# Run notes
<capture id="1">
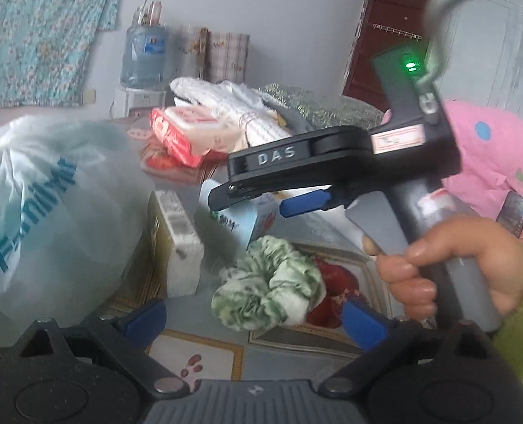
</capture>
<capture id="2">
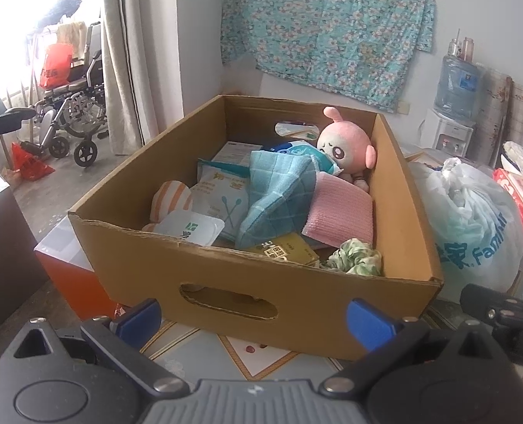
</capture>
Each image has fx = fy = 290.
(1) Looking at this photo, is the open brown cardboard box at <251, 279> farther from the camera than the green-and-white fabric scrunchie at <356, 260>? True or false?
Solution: false
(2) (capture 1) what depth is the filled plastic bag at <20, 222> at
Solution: ~0.122 m
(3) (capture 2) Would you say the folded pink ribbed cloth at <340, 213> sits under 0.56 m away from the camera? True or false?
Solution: true
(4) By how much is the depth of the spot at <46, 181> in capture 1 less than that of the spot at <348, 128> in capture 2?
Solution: 0.281 m
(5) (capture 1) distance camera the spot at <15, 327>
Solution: ~0.112 m
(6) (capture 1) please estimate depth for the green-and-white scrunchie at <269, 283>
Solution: ~0.215 m
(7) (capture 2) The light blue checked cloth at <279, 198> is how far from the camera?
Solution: ~0.332 m
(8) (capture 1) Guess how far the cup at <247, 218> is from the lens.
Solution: ~0.235 m
